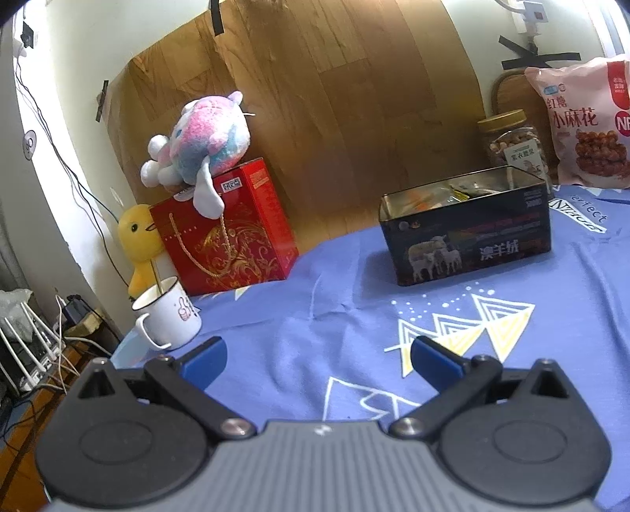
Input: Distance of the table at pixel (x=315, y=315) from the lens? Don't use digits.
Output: Thirty-four centimetres.
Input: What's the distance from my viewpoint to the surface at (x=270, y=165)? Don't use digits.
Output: Fifty-two centimetres.
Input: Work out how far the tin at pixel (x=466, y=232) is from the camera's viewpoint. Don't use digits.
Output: Twenty-nine centimetres.
